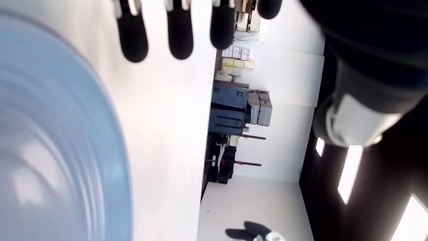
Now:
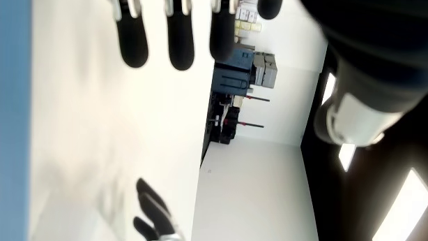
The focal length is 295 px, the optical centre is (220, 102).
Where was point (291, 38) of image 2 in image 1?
[284, 74]
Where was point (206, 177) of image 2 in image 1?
[205, 217]
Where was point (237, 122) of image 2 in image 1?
[234, 161]
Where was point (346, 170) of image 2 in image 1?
[345, 202]
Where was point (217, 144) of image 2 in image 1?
[214, 184]
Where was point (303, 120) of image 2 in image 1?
[300, 156]
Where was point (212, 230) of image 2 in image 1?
out of view
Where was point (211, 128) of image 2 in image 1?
[208, 169]
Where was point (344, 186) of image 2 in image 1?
[344, 219]
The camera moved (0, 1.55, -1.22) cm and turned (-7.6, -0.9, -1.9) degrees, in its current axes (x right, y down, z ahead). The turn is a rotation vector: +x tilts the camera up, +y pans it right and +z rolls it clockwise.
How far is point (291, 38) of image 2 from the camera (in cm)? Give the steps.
In image 1: (284, 74)
Lens distortion: small
Without the rotation = (284, 74) rotated by (7.6, 0.9, 1.9) degrees = (292, 36)
Parallax in y = 36 - 38 = -2 px, too small to triangulate
Depth: about 447.0 cm
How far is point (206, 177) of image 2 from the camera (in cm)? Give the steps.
In image 1: (205, 217)
Lens distortion: too large to triangulate
Depth: about 408.4 cm
